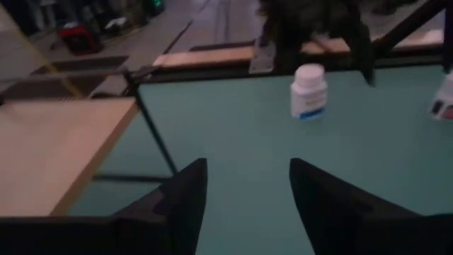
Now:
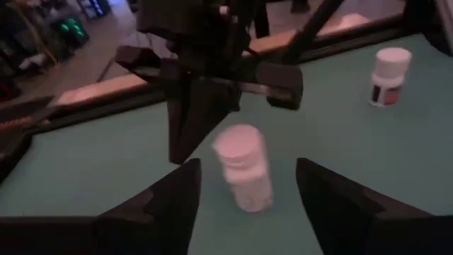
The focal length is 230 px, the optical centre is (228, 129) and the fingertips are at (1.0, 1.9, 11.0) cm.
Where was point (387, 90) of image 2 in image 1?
[448, 107]
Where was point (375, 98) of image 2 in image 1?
[435, 112]
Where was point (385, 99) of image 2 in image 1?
[445, 115]
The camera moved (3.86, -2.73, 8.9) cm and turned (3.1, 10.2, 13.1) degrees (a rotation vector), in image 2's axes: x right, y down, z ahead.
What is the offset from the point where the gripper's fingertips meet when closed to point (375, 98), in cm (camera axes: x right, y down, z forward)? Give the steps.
Match in image 1: (435, 112)
Lens distortion: small, but the parallax is too slight for a reliable depth
Depth ≈ 29.3 cm
Right of the camera ≈ 19.0 cm
Down from the camera ≈ -4.0 cm
Offset = (right, down, depth) - fingertips = (19.0, -4.0, 29.3) - (1.0, 1.9, 11.0) = (18.0, -5.9, 18.3) cm
Would closing now pinch that exact spot? no
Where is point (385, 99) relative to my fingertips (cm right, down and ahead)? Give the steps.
Match in image 1: (445, 115)
Lens distortion: small, but the parallax is too slight for a reliable depth
Depth ≈ 28.5 cm
Right of the camera ≈ 19.7 cm
Down from the camera ≈ -3.8 cm
Offset = (right, down, depth) - fingertips = (19.7, -3.8, 28.5) - (1.0, 1.9, 11.0) = (18.7, -5.7, 17.5) cm
Would closing now pinch that exact spot? no
